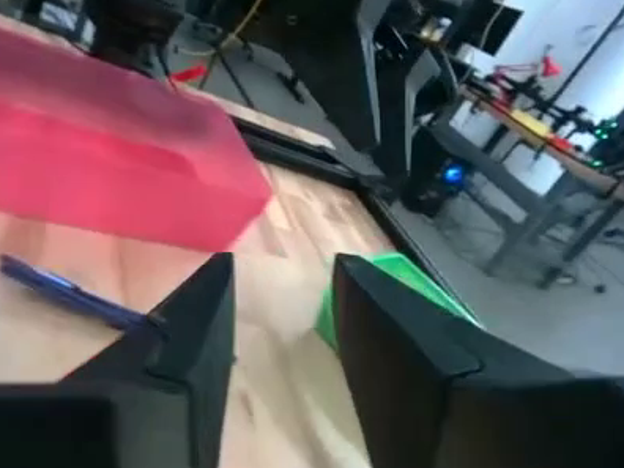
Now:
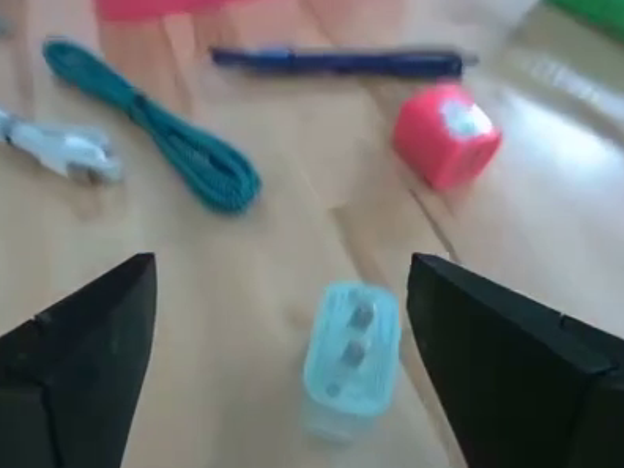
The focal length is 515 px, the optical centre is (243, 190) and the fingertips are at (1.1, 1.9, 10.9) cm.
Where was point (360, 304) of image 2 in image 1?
out of view
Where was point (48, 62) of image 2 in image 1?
out of view
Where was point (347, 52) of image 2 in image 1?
[125, 307]
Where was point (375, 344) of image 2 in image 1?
out of view
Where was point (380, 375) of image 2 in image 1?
out of view
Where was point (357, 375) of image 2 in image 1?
out of view
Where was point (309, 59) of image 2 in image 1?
[89, 297]
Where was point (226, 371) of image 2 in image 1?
out of view
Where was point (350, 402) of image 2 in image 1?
out of view
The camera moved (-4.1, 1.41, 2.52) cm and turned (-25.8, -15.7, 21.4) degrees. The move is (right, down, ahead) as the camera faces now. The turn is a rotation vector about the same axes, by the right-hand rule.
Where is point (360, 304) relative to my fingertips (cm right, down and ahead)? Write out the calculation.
Same point in image 1: out of view, so can't triangulate
Depth by eye: about 17.7 cm
Right of the camera = (x - centre x) * depth / focal length = (360 - 243) * 17.7 / 515 = 4.0 cm
Down from the camera = (y - centre y) * depth / focal length = (304 - 190) * 17.7 / 515 = 3.9 cm
Offset = (right, down, depth) - fingertips = (4.0, 3.9, 17.7) - (1.1, 1.9, 10.9) = (2.9, 2.0, 6.8) cm
Between the fingers? no
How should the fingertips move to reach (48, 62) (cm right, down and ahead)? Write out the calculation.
Same point in image 1: out of view, so can't triangulate
Depth by eye: about 30.1 cm
Right of the camera = (x - centre x) * depth / focal length = (48 - 243) * 30.1 / 515 = -11.4 cm
Down from the camera = (y - centre y) * depth / focal length = (62 - 190) * 30.1 / 515 = -7.5 cm
Offset = (right, down, depth) - fingertips = (-11.4, -7.5, 30.1) - (1.1, 1.9, 10.9) = (-12.5, -9.4, 19.2) cm
Between the fingers? no
